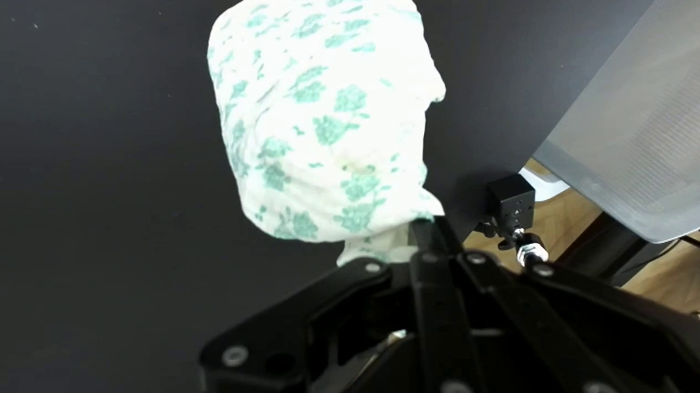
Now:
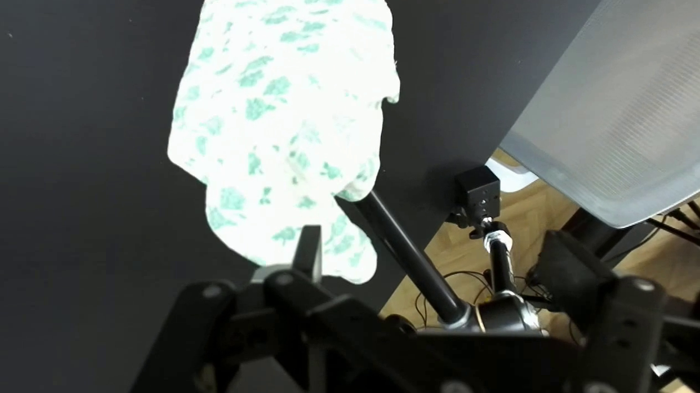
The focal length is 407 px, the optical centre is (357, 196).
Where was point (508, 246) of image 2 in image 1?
[543, 260]
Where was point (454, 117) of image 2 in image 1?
[490, 123]
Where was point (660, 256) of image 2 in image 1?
[680, 268]
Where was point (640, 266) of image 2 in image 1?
[658, 278]
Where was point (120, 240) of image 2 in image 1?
[139, 242]
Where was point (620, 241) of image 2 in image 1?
[637, 253]
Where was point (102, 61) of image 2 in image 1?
[128, 56]
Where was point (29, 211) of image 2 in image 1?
[48, 210]
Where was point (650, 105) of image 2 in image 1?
[694, 114]
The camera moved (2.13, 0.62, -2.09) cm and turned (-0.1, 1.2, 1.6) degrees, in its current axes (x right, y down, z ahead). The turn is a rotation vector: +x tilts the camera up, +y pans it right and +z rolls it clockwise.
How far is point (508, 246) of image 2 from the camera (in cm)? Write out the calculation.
In image 1: (543, 260)
Lens distortion: small
Without the rotation = (543, 260) rotated by (0.1, -1.2, -1.6) degrees = (534, 254)
Parallax in x = 534 - 508 = 26 px
Pixels from centre = 534 - 357 = 177 px
Depth = (focal length * move right - pixels from centre * move ahead) / parallax = (407 * 2.13 - 177 * (-2.09)) / 26 = (866.91 - (-369.93)) / 26 = 1236.84 / 26 = 47.6 cm
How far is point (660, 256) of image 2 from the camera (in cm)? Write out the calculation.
In image 1: (680, 268)
Lens distortion: small
Without the rotation = (680, 268) rotated by (0.1, -1.2, -1.6) degrees = (668, 257)
Parallax in x = 668 - 660 = 8 px, too small to triangulate
Depth by eye ~ 235.9 cm
